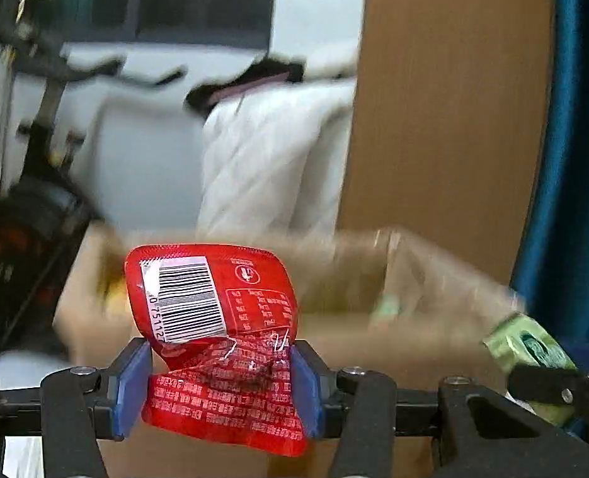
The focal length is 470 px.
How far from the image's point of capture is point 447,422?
0.277 ft

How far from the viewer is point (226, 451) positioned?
0.813ft

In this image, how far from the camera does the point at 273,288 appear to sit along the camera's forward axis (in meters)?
0.15

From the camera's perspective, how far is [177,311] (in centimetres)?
14.1

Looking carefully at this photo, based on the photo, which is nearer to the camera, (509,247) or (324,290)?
(324,290)

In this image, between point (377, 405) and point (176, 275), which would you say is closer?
point (377, 405)

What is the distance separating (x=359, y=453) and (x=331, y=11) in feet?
4.28

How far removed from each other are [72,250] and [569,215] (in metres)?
1.15

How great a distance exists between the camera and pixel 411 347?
26.2 centimetres

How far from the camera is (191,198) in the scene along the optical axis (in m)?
1.38

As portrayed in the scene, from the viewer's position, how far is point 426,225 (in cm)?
72.2

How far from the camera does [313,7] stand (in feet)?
3.92

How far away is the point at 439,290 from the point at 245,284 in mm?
280

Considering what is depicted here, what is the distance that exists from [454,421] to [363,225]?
66.2cm

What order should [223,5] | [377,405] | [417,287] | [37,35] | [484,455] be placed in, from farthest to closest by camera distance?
[223,5] > [37,35] > [417,287] > [377,405] > [484,455]

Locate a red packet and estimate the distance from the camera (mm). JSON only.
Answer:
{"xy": [218, 348], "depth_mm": 138}

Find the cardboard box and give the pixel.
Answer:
[410, 310]

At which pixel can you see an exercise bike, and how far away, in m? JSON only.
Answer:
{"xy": [38, 216], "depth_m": 1.125}

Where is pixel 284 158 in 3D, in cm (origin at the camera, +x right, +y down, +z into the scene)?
(-1.7, -14.7, 84.9)

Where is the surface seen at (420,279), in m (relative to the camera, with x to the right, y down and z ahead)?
(0.116, 0.037, 0.420)
